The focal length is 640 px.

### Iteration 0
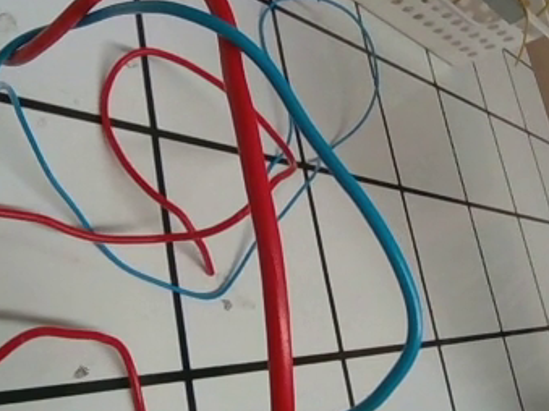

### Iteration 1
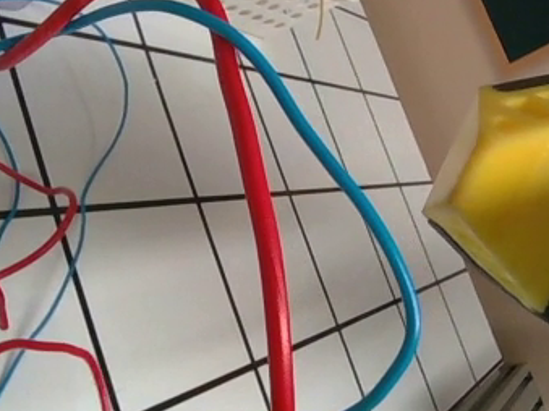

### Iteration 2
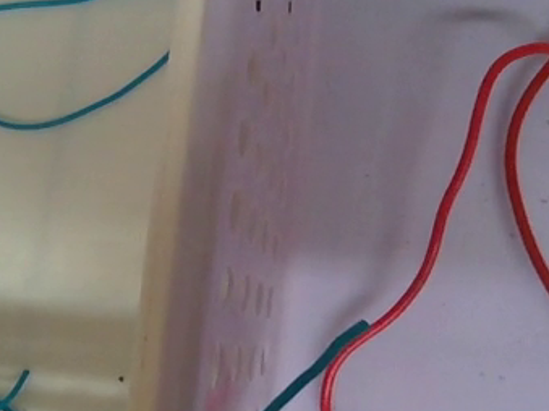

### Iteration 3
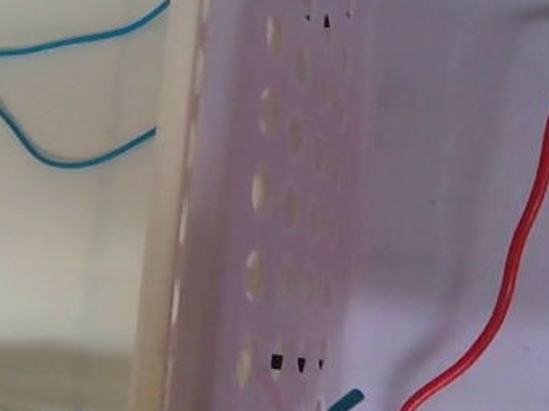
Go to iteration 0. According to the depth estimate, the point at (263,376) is 26.9 cm from the camera.
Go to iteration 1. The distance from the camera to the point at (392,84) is 71.7 cm.
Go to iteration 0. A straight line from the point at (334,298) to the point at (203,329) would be 9.2 cm long.
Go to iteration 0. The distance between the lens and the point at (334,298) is 32.4 cm.
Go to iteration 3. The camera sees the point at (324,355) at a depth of 15.1 cm.
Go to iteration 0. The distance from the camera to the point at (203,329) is 25.2 cm.
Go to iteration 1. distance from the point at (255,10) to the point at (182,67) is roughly 8.0 cm
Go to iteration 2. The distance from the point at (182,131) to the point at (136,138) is 9.0 cm.
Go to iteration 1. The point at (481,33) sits 72.7 cm from the camera.
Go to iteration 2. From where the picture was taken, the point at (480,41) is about 19.1 cm away.
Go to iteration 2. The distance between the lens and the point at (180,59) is 11.7 cm.
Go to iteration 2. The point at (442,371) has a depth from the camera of 17.5 cm.
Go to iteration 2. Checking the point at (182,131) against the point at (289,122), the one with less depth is the point at (182,131).
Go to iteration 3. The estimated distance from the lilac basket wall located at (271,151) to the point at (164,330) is 4.1 cm.
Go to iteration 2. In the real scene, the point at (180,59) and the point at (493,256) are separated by 10.8 cm, point to point.
